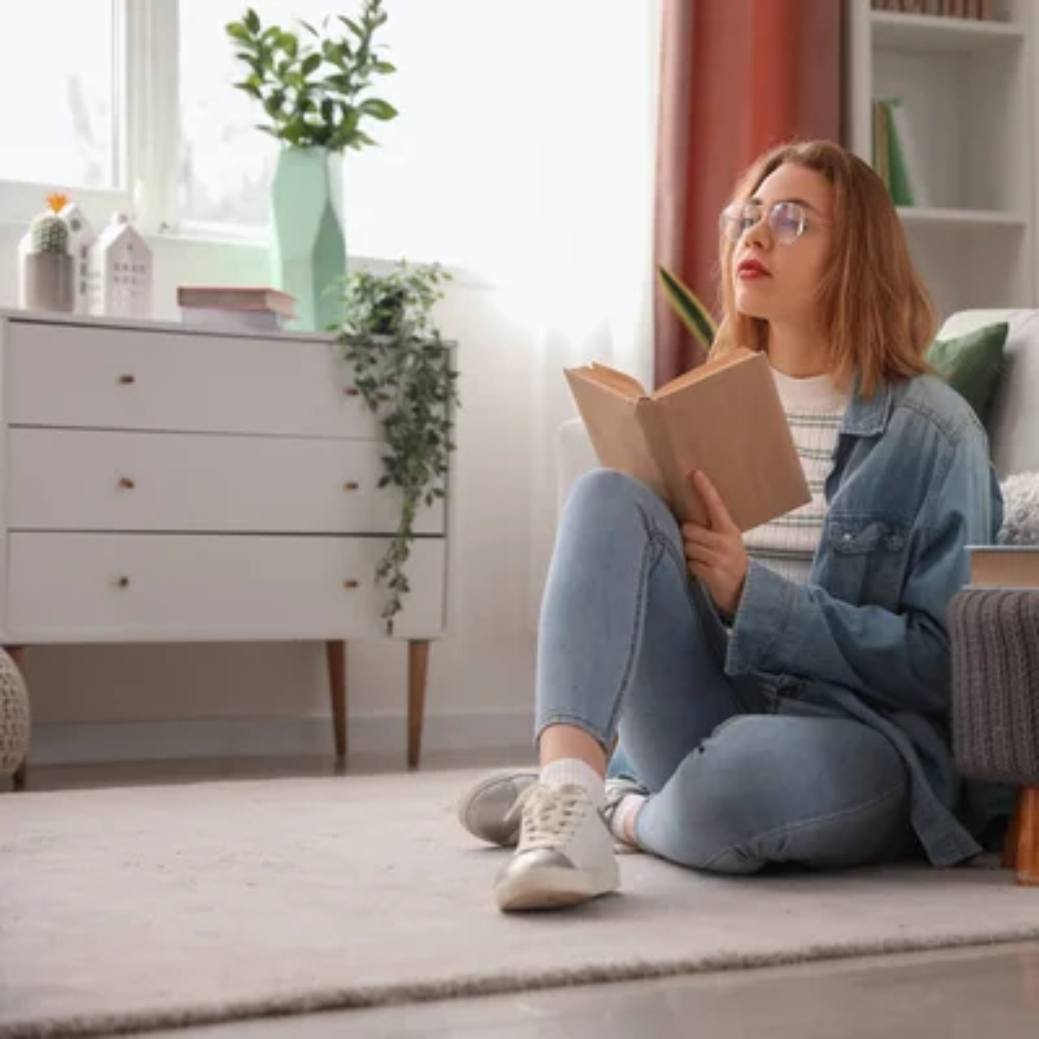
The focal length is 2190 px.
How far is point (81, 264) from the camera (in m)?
3.60
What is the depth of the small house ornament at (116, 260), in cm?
358.0
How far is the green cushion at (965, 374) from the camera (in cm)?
324.0
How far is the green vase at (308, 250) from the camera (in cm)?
384.6
